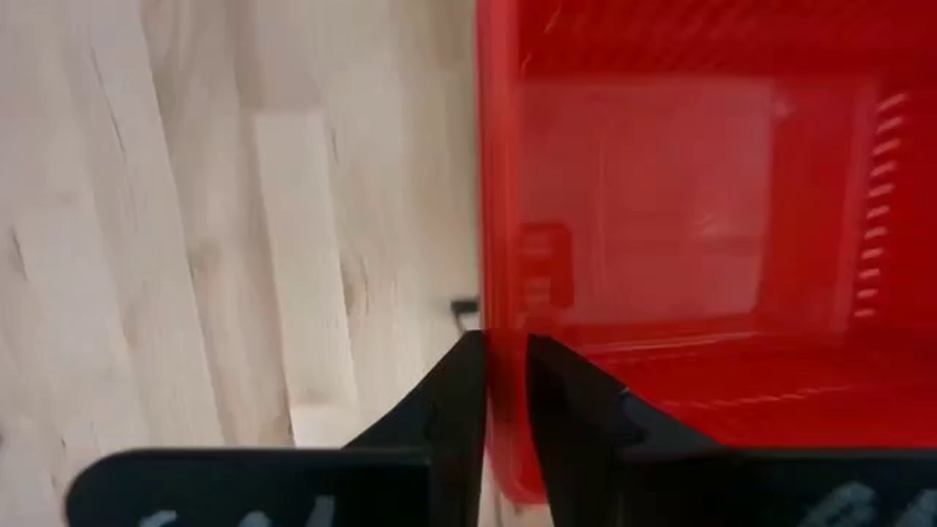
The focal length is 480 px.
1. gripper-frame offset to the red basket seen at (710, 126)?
right by 10.2 centimeters / up by 4.0 centimeters / forward by 13.1 centimeters
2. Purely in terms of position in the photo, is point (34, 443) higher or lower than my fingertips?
lower
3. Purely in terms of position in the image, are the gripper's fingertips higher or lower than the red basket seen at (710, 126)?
lower
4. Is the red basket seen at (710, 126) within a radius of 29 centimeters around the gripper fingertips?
yes
